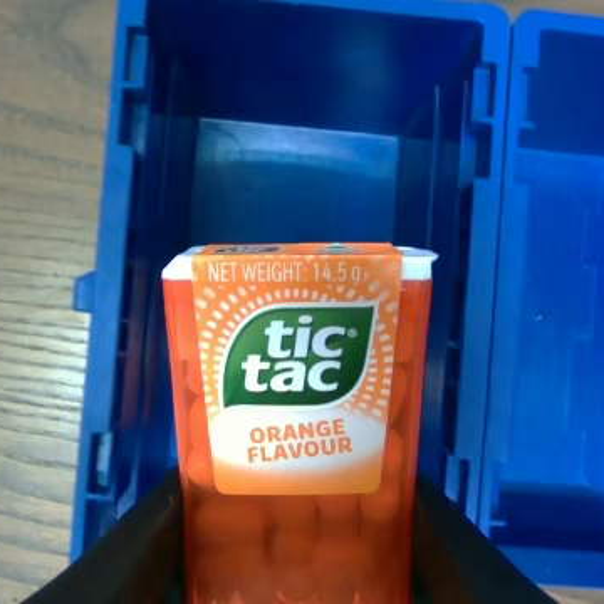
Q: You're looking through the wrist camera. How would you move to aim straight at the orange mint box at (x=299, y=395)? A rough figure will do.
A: 0 inches to the right / 1 inch up
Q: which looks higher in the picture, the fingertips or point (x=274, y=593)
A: the fingertips
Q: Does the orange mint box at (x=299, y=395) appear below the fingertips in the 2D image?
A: no
